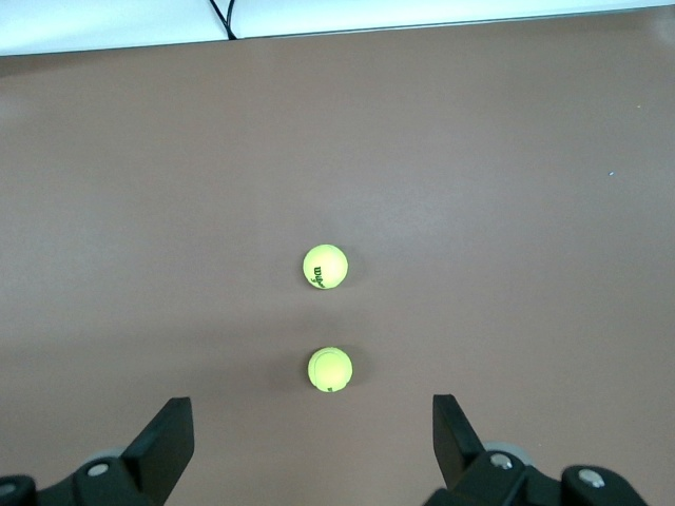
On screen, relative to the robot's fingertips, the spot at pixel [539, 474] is lower.
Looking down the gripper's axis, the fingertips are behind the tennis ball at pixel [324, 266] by 436 millimeters.
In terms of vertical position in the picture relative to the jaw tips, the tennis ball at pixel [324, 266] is further up.
